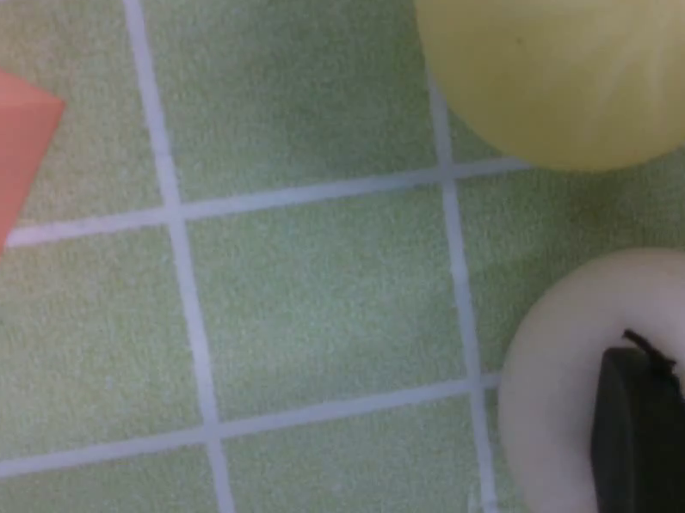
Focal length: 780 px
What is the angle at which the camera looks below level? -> about 78°
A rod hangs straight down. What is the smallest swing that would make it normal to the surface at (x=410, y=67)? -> about 0°
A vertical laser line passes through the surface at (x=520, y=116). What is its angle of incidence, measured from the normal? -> about 48°
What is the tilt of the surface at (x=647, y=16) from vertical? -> about 78°
